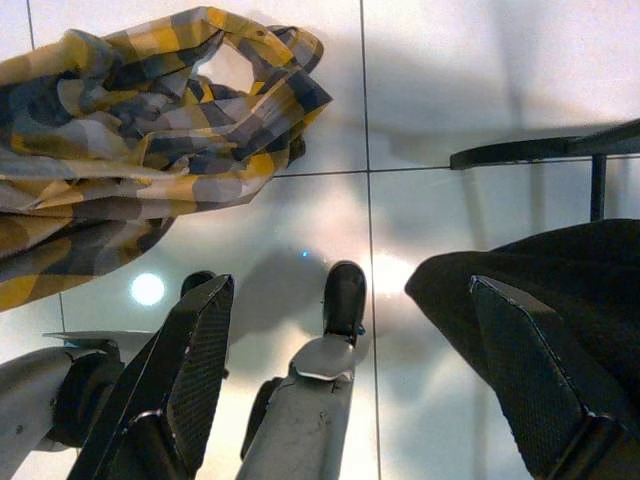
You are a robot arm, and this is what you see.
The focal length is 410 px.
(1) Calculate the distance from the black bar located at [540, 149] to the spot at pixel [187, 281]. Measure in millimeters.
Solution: 572 mm
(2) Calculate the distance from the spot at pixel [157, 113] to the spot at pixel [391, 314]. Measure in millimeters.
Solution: 467 mm
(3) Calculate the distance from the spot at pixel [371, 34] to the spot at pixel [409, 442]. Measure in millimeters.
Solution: 675 mm
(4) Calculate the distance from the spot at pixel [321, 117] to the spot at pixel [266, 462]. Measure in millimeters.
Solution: 517 mm
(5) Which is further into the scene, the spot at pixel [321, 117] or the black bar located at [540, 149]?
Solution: the spot at pixel [321, 117]
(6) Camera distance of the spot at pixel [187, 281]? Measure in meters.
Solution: 0.696 m
